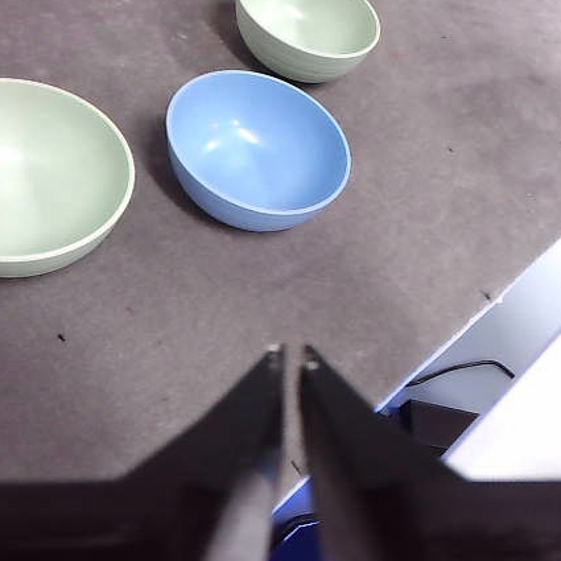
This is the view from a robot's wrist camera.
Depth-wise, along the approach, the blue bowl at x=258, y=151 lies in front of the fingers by 368mm.
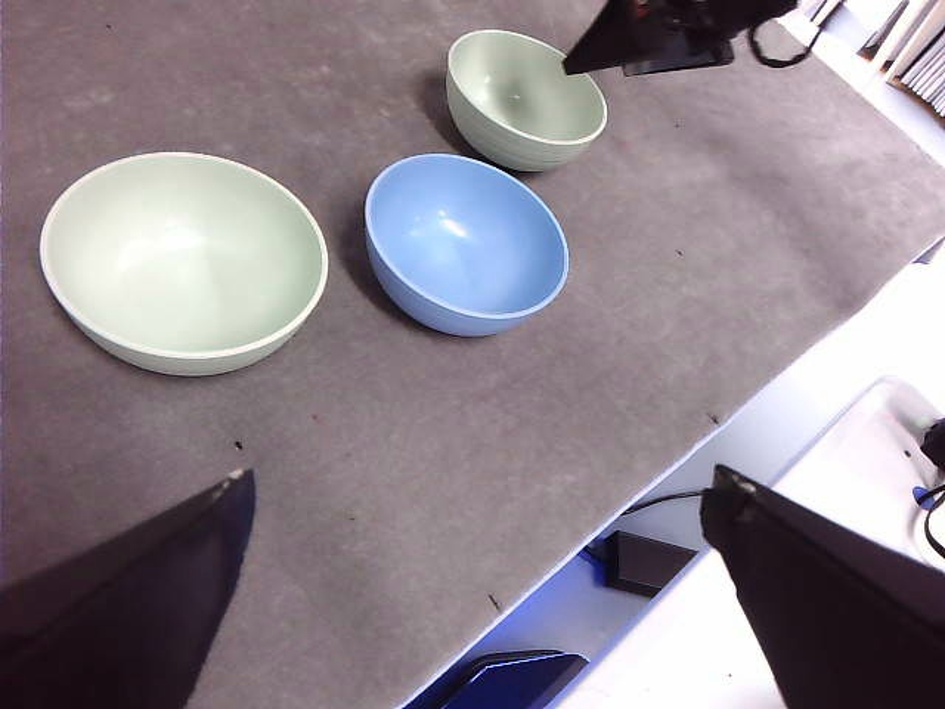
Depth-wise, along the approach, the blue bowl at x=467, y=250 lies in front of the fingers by 366mm.
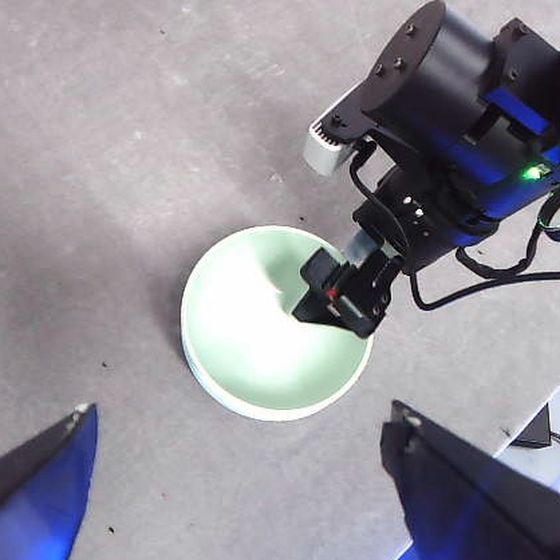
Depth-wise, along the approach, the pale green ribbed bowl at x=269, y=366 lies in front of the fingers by 316mm.
